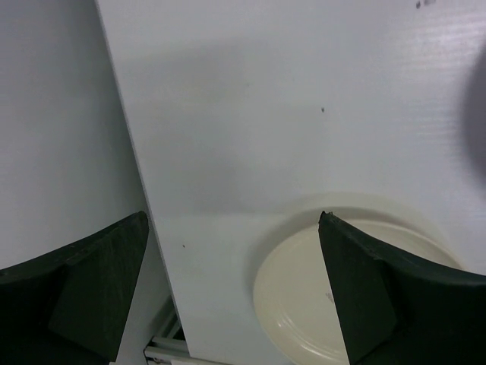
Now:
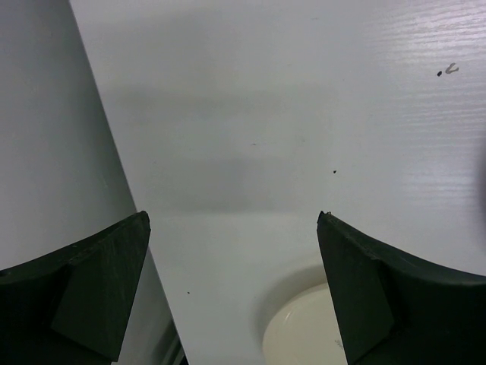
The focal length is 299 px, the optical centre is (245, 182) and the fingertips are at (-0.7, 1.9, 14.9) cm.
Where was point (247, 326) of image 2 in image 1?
[239, 278]
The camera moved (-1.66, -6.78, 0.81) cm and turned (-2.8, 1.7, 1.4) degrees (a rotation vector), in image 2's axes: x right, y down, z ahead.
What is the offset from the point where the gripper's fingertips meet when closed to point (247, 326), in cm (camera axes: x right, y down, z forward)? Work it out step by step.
Same point in image 1: (239, 278)
Lens distortion: small
With the camera's turn undone = (239, 278) rotated by (2.8, -1.7, -1.4) degrees = (232, 262)
Shift in y = 262 − 326 = -64 px
Pixels from centre = 262 − 182 = 80 px
Depth = (focal length × move down − pixels from centre × move ahead) / shift = (299 × (-6.78) − 80 × 0.81) / (-64) = (-2027.22 − 64.8) / (-64) = -2092.02 / (-64) = 32.7 cm
Right of the camera ≈ 0.1 cm
Down from the camera ≈ 15.9 cm
Offset = (right, down, depth) − fingertips = (0.1, 15.9, 32.7) − (-0.7, 1.9, 14.9) = (0.8, 14.0, 17.8) cm
Would the fingertips close on that exact spot? no
